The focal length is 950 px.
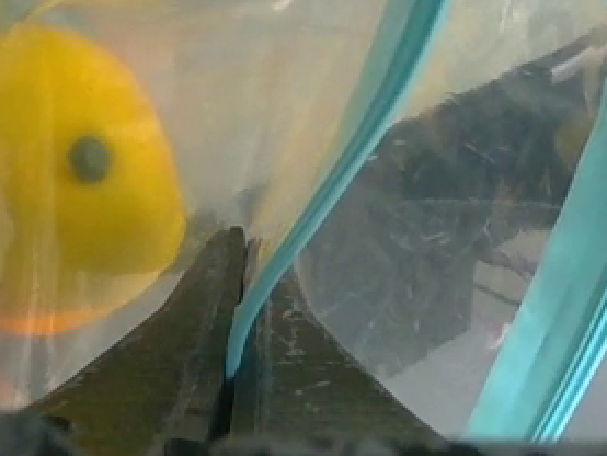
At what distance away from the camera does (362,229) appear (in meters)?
0.438

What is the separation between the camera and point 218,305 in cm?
11.1

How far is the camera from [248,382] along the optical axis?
9.0cm

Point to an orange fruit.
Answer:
(12, 174)

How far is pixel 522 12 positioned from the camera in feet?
1.522

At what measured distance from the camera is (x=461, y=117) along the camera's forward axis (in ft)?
1.498
